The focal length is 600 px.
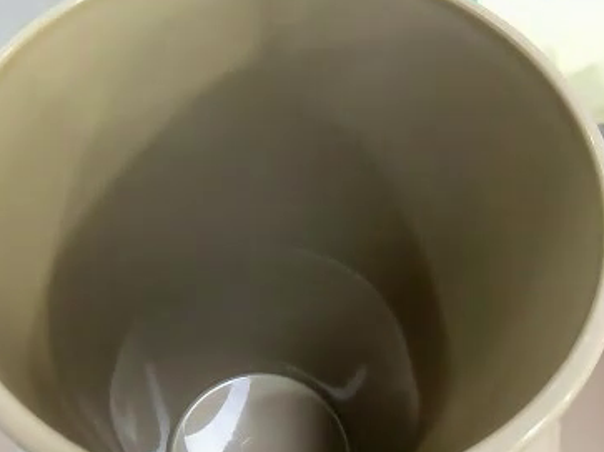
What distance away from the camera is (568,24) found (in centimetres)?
41.7

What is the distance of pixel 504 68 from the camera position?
10.7 cm

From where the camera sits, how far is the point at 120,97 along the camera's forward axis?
0.121 meters

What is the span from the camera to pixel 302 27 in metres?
0.123

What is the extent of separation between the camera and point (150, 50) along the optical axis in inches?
4.69

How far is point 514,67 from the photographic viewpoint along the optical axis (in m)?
0.105

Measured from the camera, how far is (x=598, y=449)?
46.2cm

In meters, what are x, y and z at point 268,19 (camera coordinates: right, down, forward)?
(-0.007, -0.044, 0.122)

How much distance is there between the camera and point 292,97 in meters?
0.135

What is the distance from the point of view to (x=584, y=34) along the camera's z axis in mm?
415
